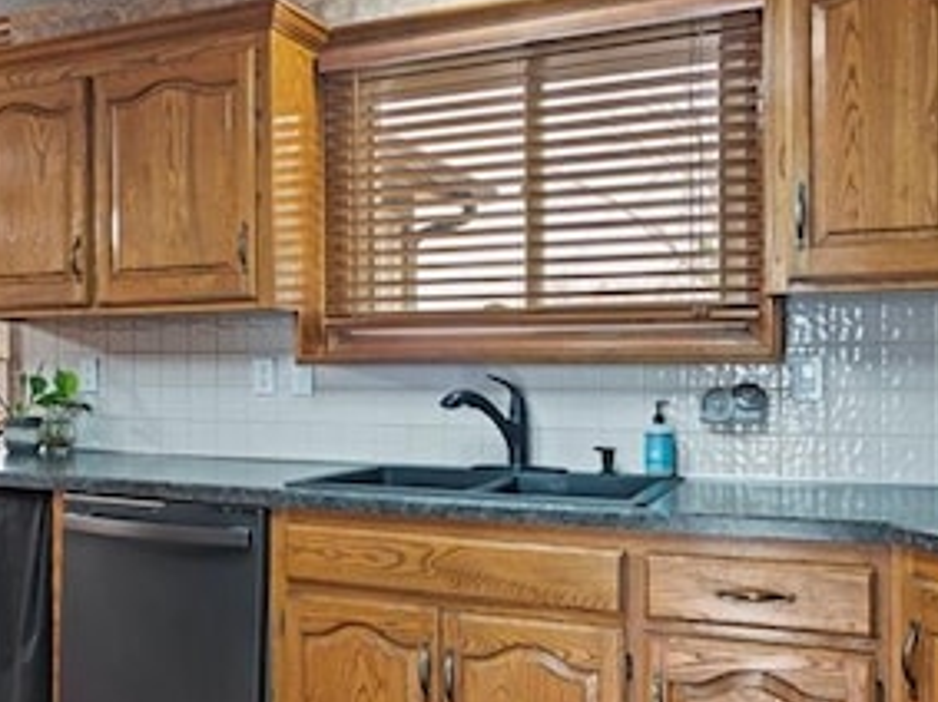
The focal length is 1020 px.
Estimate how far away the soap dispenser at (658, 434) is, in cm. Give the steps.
Opposite edges: (662, 400), (659, 477)
True size: about 19.4 cm
Size in the image = sqrt((662 - 659)^2 + (477 - 400)^2) = 77 px
Distance from the camera = focal length * true size / size in the image = 1020 * 19.4 / 77 = 257.0 cm
